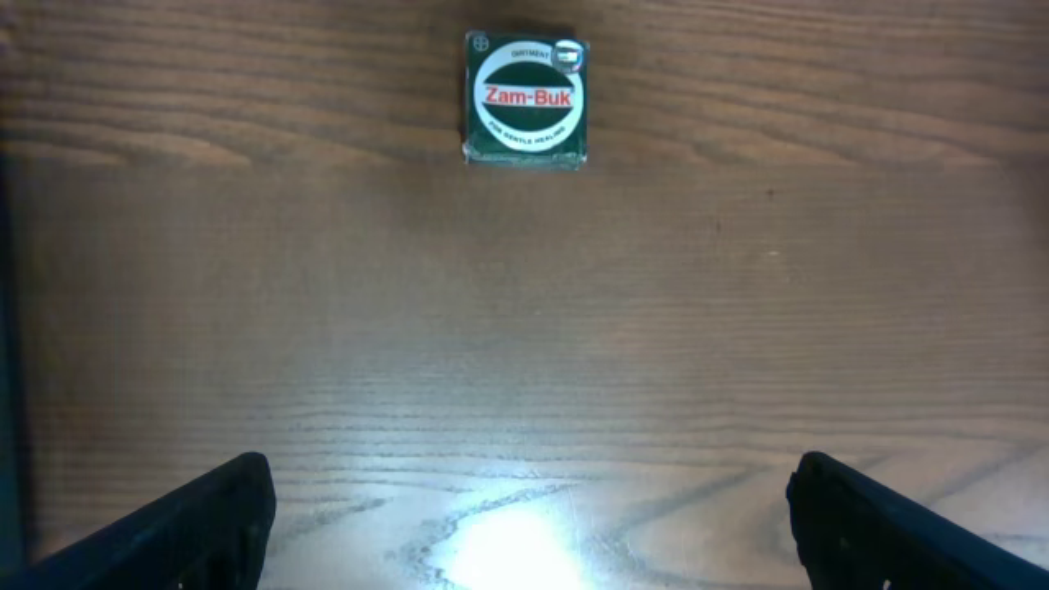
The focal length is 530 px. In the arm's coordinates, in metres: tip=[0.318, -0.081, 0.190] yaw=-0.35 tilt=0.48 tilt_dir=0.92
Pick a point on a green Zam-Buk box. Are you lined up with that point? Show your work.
Green Zam-Buk box: at (526, 71)
Where the gripper would land: (470, 356)
Gap right in the picture ≈ 0.025 m
Gap up in the picture ≈ 0.147 m
Picture right, in the arm's axes = (cos(yaw), sin(yaw)) = (cos(-0.35), sin(-0.35)) = (0.939, -0.343)
Picture up, in the arm's axes = (-sin(yaw), cos(yaw)) = (0.343, 0.939)
Move = gap right · picture right + gap up · picture up = 0.025 · (0.939, -0.343) + 0.147 · (0.343, 0.939) = (0.074, 0.129) m
Goal = tip + move = (0.318, -0.081) + (0.074, 0.129) = (0.392, 0.048) m
Distance to move = √(0.074² + 0.129²) = 0.149 m
Lined up (within 0.02 m)? 0.149 ≥ 0.02, so no
